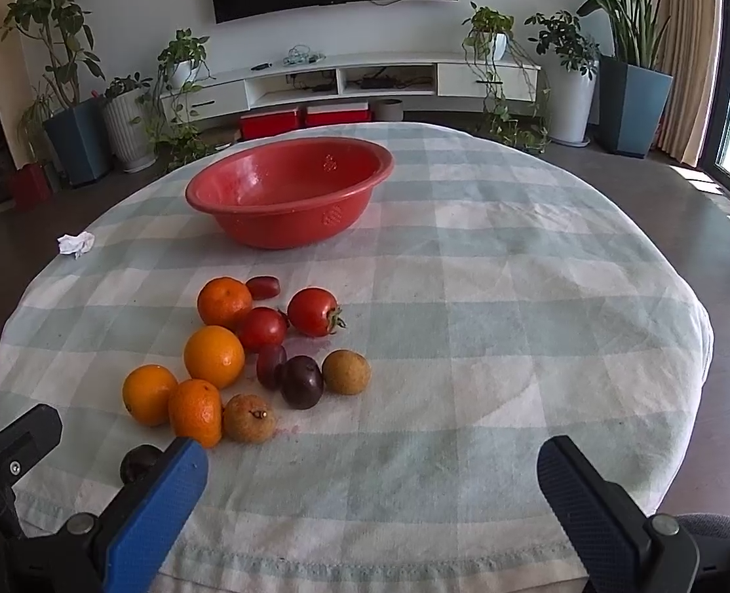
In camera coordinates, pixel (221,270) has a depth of 13.4 in.
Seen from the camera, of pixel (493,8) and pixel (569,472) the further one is pixel (493,8).
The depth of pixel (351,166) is 16.5 in.
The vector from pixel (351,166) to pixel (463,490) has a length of 13.5 in.
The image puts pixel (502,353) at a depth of 9.7 in.
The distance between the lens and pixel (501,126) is 72.3 in.
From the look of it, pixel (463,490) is 6.9 in from the camera.
